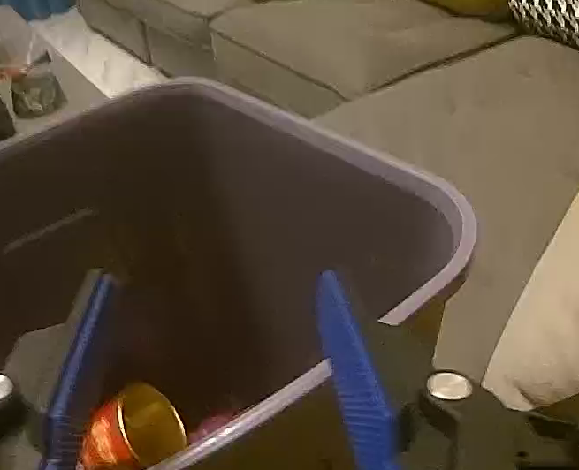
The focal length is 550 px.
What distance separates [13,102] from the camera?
3.189 ft

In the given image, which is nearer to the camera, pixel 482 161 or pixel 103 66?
pixel 482 161

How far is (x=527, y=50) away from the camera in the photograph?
1069 millimetres

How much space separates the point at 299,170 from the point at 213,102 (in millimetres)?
75

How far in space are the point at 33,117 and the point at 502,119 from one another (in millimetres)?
850

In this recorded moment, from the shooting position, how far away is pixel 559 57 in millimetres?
1028

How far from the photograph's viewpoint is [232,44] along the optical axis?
133.6 cm

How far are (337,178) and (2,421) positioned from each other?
0.178 metres

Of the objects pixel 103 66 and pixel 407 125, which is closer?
pixel 407 125

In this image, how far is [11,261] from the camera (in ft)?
0.956

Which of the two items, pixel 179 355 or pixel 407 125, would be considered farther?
pixel 407 125

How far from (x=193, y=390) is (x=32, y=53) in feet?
3.903

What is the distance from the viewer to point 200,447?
0.391ft

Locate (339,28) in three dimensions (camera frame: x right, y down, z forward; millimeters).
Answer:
(126, -477, 1212)

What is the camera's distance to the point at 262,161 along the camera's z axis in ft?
0.892

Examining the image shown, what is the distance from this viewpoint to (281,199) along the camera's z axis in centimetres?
27.0

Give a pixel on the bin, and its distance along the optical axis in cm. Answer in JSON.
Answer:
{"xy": [430, 193], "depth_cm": 18.9}

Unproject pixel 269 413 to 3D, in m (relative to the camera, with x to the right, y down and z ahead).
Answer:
(-0.004, 0.043, 0.126)
